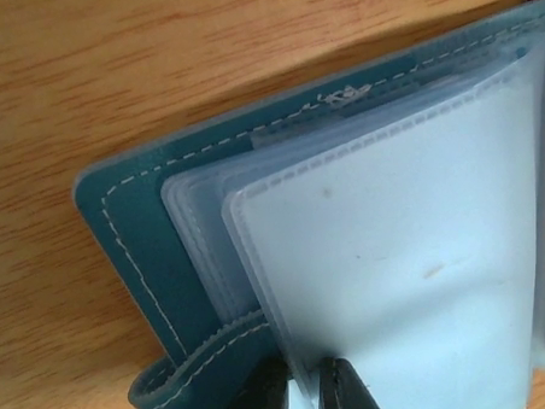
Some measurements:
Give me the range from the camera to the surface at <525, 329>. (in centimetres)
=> The z-distance from the camera to the surface at <525, 329> is 10.5 centimetres.
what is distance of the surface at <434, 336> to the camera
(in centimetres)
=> The surface at <434, 336> appears at a camera distance of 9.5 centimetres.
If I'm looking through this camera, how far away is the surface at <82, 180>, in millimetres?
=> The estimated depth of the surface at <82, 180> from the camera is 73 millimetres.
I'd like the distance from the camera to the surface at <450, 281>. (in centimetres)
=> In camera coordinates, the surface at <450, 281> has a depth of 9.0 centimetres.
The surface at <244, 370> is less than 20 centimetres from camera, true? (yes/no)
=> Yes
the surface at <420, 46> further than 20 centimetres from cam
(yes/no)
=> No
